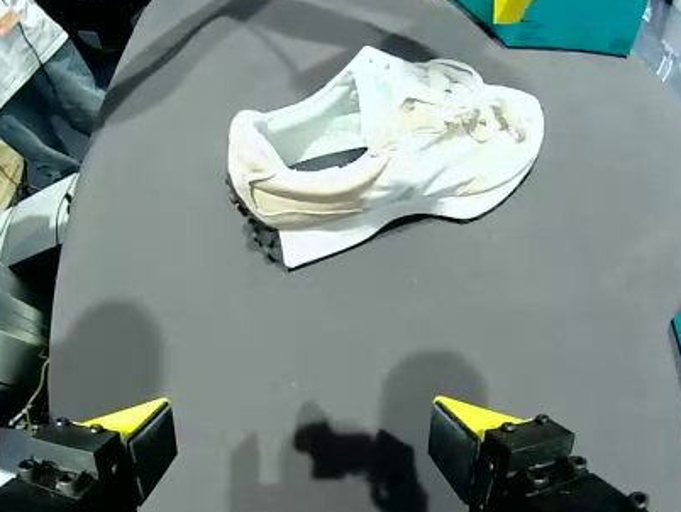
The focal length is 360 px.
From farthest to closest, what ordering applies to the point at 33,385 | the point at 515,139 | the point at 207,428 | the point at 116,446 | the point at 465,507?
the point at 33,385 > the point at 515,139 > the point at 207,428 > the point at 465,507 > the point at 116,446

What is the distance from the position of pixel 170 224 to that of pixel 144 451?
0.286 meters

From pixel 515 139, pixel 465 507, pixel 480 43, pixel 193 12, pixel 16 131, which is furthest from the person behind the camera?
pixel 16 131

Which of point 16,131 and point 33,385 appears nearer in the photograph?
point 33,385

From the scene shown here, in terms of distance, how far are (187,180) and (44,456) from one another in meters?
0.335

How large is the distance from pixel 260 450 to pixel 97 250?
10.49 inches

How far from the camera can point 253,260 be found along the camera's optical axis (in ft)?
0.969

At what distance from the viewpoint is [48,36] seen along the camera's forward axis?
25.05 inches

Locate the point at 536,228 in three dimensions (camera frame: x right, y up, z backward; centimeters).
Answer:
(17.5, 2.7, -28.6)

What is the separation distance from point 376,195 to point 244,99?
0.247 m

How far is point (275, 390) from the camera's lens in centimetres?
24.5

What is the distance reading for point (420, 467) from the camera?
0.212 m

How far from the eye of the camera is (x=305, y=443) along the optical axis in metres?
0.226

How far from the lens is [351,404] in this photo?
23.7 centimetres

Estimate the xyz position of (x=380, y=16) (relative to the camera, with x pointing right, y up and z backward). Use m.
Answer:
(0.072, 0.377, -0.473)

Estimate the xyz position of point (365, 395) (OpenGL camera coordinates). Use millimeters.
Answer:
(19, -98, -239)

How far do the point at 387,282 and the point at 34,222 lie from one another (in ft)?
2.853

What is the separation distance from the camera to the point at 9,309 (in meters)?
0.433

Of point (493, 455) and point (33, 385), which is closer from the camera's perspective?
point (493, 455)

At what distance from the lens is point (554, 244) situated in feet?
0.910

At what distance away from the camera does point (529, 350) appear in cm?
24.1

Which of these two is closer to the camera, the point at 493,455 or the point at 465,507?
the point at 493,455

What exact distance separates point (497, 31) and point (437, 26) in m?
0.091
